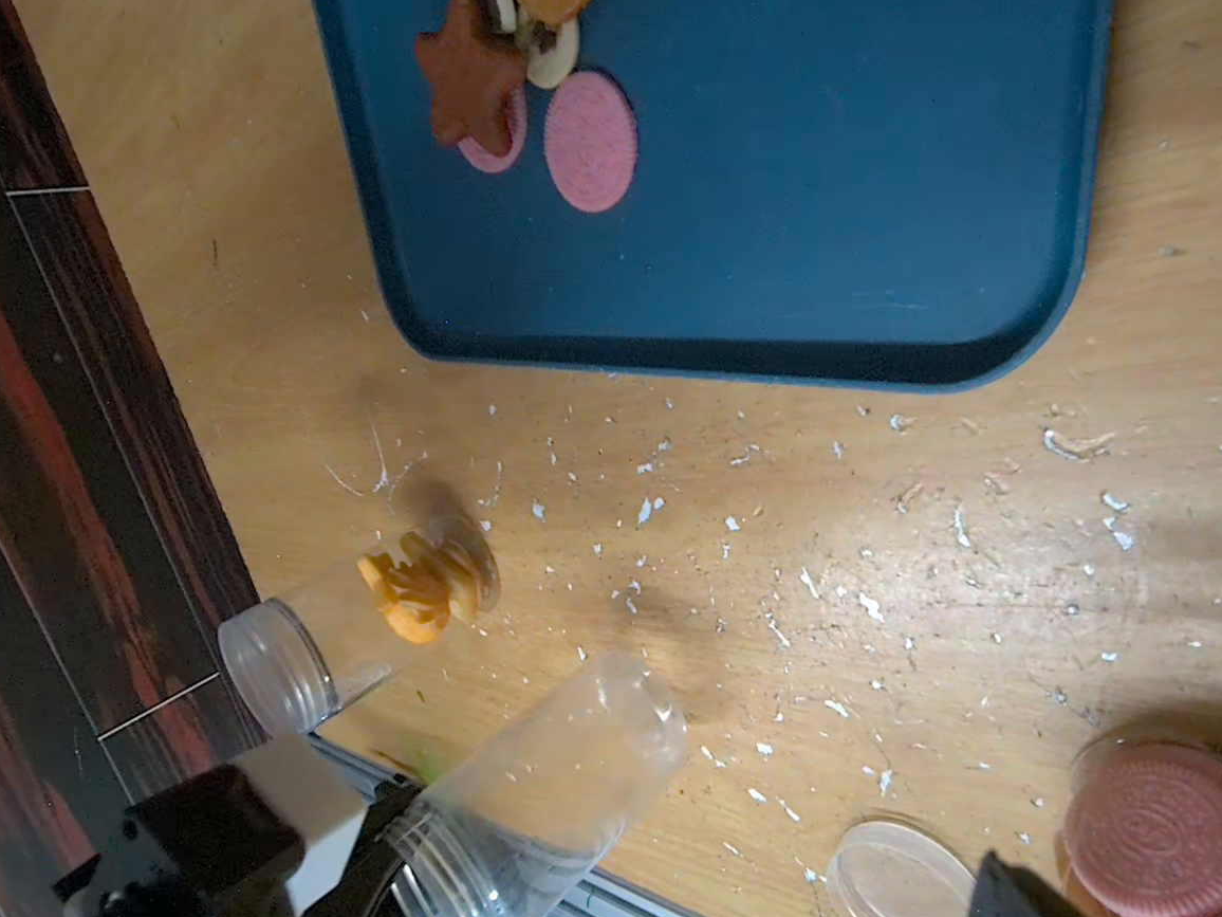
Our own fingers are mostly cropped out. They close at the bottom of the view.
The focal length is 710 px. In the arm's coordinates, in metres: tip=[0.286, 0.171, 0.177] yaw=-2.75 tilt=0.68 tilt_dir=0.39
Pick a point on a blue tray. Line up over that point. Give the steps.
Blue tray: at (851, 40)
Spot straight below the gripper: (994, 478)
Gap right in the image: about -0.059 m
Gap up in the image: about 0.109 m
Image right, in the arm's axes = (cos(yaw), sin(yaw)) = (cos(-2.75), sin(-2.75)) = (-0.924, -0.382)
Image up, in the arm's axes = (-sin(yaw), cos(yaw)) = (0.382, -0.924)
Move = gap right * image right + gap up * image up = -0.059 * (-0.924, -0.382) + 0.109 * (0.382, -0.924) = (0.096, -0.078) m
Goal = tip + move = (0.286, 0.171) + (0.096, -0.078) = (0.382, 0.093) m
Length of the move = sqrt(0.096^2 + (-0.078)^2) = 0.124 m
Already lined up (within 0.02 m)? 0.124 >= 0.02, so no
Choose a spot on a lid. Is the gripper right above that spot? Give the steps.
Lid: at (901, 881)
Spot straight below the gripper: (994, 478)
Gap right in the image: about 0.000 m
Gap up in the image: about -0.174 m
Image right, in the arm's axes = (cos(yaw), sin(yaw)) = (cos(-2.75), sin(-2.75)) = (-0.924, -0.382)
Image up, in the arm's axes = (-sin(yaw), cos(yaw)) = (0.382, -0.924)
Move = gap right * image right + gap up * image up = 0.000 * (-0.924, -0.382) + (-0.174) * (0.382, -0.924) = (-0.066, 0.161) m
Goal = tip + move = (0.286, 0.171) + (-0.066, 0.161) = (0.220, 0.332) m
Length of the move = sqrt((-0.066)^2 + 0.161^2) = 0.174 m
Lined up (within 0.02 m)? 0.174 >= 0.02, so no
